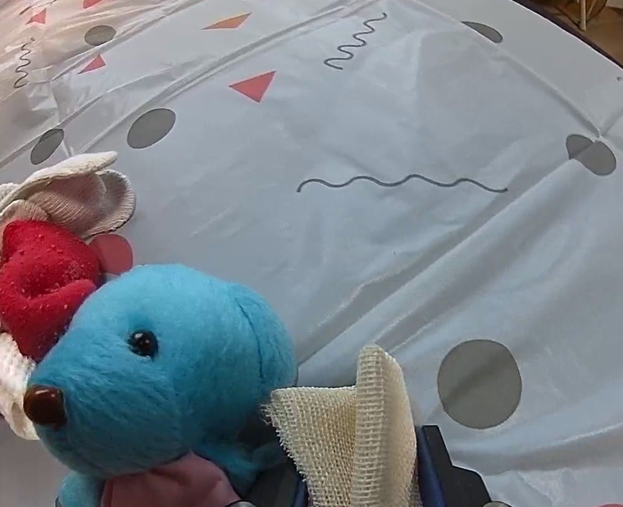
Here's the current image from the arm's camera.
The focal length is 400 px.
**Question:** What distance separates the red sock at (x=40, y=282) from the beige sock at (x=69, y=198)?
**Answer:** ~5.5 cm

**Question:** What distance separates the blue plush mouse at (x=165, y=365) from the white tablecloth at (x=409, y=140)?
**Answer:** ~14.5 cm

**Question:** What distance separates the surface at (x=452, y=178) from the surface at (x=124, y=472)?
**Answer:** ~16.2 cm

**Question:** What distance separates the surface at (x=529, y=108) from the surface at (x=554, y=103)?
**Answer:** ~2.1 cm

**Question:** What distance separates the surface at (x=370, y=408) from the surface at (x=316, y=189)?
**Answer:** ~10.1 cm

